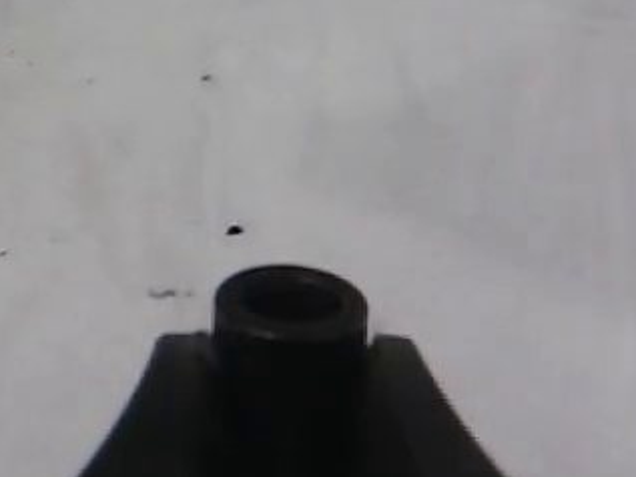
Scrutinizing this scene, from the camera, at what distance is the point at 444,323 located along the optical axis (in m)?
0.285

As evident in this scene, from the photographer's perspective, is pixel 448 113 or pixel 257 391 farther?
pixel 448 113

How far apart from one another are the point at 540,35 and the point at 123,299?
144mm

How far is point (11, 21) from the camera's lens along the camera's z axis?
0.930 ft

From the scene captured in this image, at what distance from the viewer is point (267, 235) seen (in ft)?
0.933

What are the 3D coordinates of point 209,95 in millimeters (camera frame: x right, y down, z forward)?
(-32, -42, 285)

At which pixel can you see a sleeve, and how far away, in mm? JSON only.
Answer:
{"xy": [289, 463], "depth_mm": 114}

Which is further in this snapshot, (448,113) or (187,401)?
(448,113)

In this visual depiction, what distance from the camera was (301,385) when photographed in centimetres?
10.9

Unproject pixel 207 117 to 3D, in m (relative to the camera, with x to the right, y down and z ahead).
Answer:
(-0.032, -0.035, 0.285)

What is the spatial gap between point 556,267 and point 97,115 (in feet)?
0.458

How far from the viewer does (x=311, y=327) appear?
111 mm

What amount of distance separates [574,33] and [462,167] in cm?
5.3

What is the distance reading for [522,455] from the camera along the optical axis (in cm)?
28.4

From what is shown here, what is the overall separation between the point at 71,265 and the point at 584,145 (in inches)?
6.00

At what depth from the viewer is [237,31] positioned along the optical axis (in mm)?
286

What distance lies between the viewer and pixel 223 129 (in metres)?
0.285
